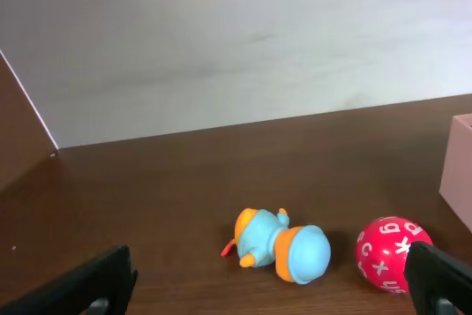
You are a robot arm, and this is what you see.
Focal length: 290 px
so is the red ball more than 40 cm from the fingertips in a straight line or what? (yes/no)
no
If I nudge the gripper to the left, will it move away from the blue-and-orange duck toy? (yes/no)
yes
